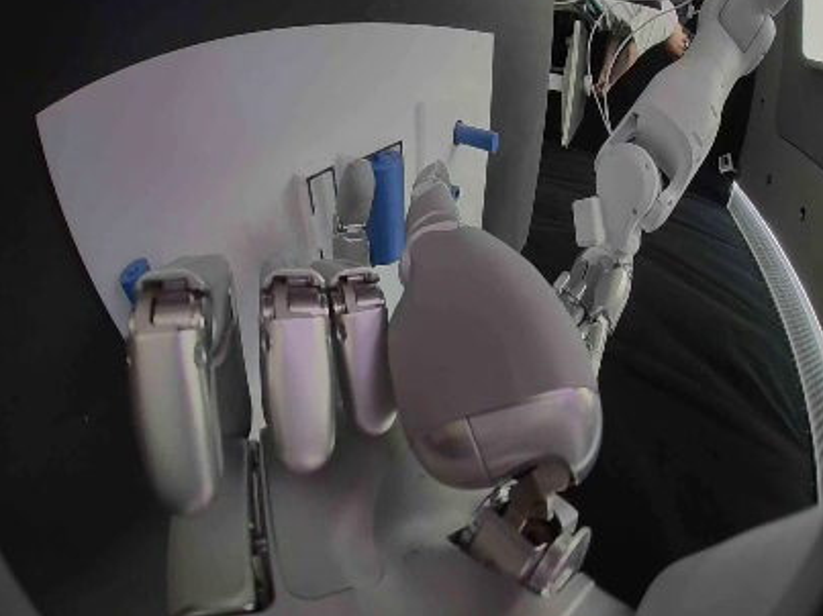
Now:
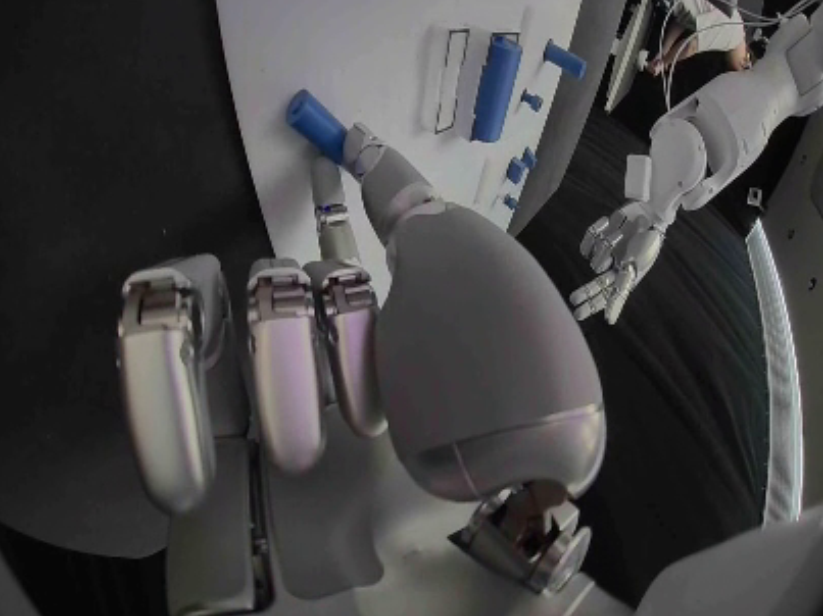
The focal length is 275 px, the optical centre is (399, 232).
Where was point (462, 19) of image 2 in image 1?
[326, 156]
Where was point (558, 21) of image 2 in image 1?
[467, 97]
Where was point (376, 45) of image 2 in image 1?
[236, 221]
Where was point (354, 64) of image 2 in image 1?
[217, 246]
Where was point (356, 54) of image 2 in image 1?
[217, 236]
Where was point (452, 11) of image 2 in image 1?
[317, 151]
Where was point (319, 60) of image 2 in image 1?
[182, 255]
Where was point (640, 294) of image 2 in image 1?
[633, 312]
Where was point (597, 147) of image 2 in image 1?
[562, 184]
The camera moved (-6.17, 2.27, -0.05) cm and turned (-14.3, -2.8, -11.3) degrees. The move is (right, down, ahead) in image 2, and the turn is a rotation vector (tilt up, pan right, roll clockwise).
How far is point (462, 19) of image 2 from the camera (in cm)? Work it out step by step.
Match in image 1: (326, 156)
Lens distortion: too large to triangulate
Depth ≈ 15.4 cm
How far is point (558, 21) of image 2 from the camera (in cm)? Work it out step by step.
Match in image 1: (467, 97)
Lens distortion: too large to triangulate
Depth ≈ 23.8 cm
